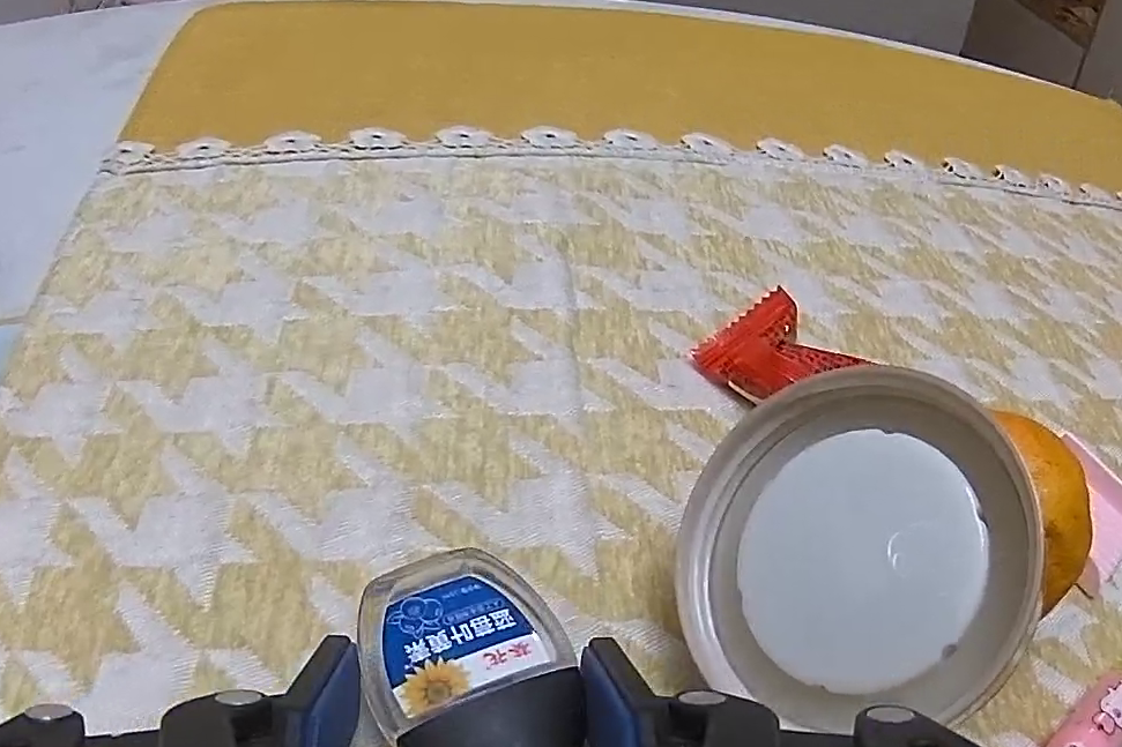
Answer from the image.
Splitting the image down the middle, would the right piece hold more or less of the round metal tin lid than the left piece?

more

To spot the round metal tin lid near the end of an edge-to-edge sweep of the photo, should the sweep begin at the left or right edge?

left

